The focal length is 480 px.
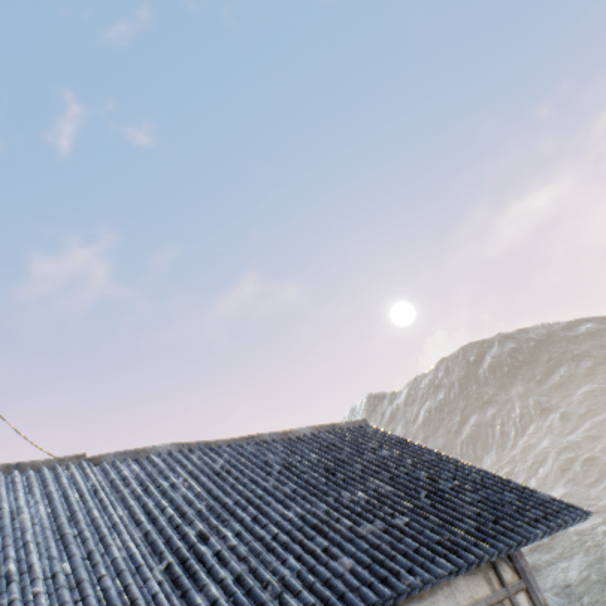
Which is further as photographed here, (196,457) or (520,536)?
(196,457)

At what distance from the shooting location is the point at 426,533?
6.09 m

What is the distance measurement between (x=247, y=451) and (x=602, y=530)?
42.8 m

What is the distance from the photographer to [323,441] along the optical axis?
951 centimetres

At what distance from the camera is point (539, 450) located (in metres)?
68.9

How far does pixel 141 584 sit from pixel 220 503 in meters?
1.91

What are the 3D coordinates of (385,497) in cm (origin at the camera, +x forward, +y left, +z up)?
(712, -115, -281)

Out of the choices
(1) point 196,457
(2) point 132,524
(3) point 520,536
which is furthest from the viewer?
(1) point 196,457

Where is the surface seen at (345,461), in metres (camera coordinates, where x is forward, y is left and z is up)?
(8.43, -0.69, -2.74)

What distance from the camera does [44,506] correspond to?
5931 mm

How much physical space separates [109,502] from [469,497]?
5078mm

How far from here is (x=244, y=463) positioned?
791cm

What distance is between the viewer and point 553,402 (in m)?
83.2

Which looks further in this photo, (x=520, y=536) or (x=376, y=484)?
(x=376, y=484)

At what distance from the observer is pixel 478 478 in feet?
26.5

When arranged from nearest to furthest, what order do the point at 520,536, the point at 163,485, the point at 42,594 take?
the point at 42,594, the point at 520,536, the point at 163,485

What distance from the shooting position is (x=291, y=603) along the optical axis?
4.52m

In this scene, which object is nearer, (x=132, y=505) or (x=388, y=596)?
(x=388, y=596)

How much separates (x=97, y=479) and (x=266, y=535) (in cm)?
272

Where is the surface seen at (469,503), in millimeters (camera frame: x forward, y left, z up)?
(7106, -2330, -2857)

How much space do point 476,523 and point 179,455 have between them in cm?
461

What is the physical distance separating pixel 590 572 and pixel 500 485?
36164 millimetres

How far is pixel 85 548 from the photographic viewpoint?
5.09 m
